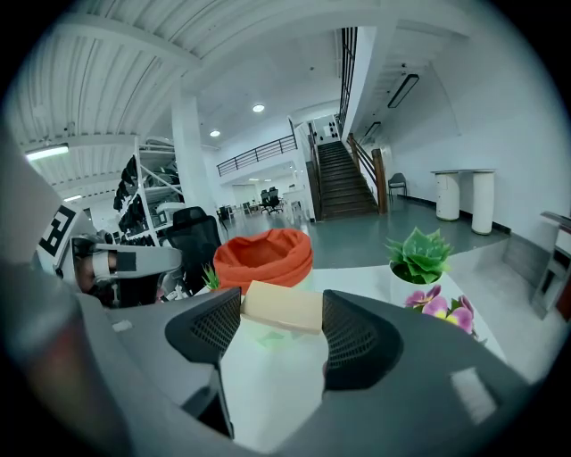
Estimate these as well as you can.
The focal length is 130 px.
Q: Is distance camera to pixel (276, 103) smaller than 180 cm?
A: Yes B: No
A: B
Q: How far back from the lens is pixel (308, 103)?
A: 441 cm B: 804 cm
A: A
Q: Estimate the camera's range to pixel (293, 109).
A: 226 cm B: 2236 cm C: 485 cm D: 1041 cm
A: C
Q: Between pixel (178, 177) and pixel (392, 231), how much farther out is the latter?
A: 34 cm B: 71 cm
A: A
Q: Compared with pixel (251, 295), is pixel (384, 142) closer to the camera?
A: No B: Yes
A: A
